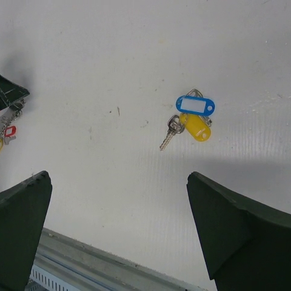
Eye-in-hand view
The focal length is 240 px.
> The yellow tag at pixel (194, 128) within 39 cm of the fingers' ends?
yes
> The silver key at pixel (167, 137) within 12 cm of the fingers' ends?
no
> The blue tag at pixel (195, 105) within 30 cm of the fingers' ends?
yes
